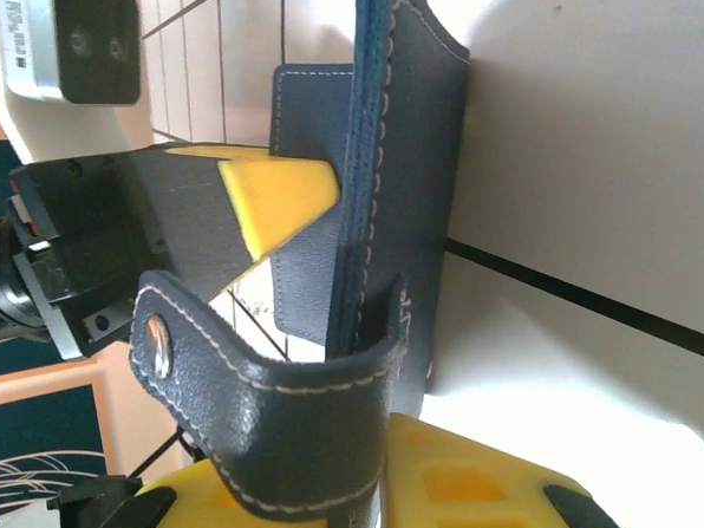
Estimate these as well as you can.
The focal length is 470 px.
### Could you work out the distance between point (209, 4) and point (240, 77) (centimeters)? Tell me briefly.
Around 7.3 cm.

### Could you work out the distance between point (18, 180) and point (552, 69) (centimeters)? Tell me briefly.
Around 15.5 cm.

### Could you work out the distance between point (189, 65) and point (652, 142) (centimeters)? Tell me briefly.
Around 35.6 cm.

